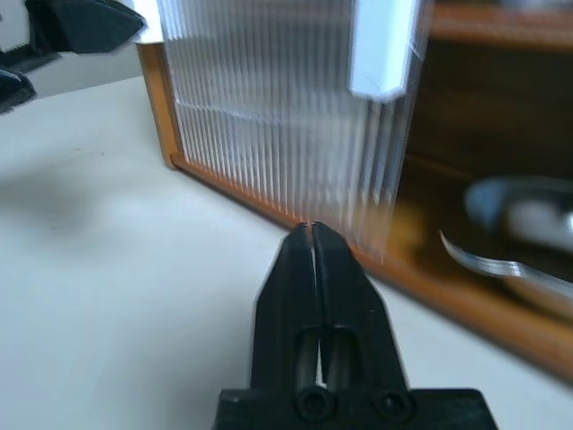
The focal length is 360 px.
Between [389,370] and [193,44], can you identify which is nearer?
[389,370]

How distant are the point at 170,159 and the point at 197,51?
13.7 cm

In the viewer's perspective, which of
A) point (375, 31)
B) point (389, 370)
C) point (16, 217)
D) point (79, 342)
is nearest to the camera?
point (389, 370)

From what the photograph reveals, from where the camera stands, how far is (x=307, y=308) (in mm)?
72

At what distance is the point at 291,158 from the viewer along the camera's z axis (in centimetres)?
25.1

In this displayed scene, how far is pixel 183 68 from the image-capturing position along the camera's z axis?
11.37 inches

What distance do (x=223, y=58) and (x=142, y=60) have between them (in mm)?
103

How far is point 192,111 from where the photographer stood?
0.310 metres

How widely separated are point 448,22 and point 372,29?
1.66 inches

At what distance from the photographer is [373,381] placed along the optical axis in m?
0.063

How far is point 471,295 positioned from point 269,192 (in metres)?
0.160

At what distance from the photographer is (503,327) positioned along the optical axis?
194 mm

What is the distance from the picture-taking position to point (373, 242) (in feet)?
0.774

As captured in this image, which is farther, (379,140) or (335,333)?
(379,140)

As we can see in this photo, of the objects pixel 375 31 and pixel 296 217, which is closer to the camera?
pixel 375 31

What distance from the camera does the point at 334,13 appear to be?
177 millimetres

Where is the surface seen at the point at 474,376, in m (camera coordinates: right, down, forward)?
(0.099, 0.085, 0.187)

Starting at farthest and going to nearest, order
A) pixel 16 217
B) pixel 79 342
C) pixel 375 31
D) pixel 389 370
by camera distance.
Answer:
pixel 16 217 > pixel 79 342 > pixel 375 31 > pixel 389 370

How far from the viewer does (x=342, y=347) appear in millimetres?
70

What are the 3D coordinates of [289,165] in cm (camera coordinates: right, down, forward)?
(0.2, -3.5, 25.7)

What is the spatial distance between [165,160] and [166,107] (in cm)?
6.1

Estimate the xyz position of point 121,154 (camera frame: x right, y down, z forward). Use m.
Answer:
(-0.195, -0.072, 0.415)

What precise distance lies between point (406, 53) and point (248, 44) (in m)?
0.107
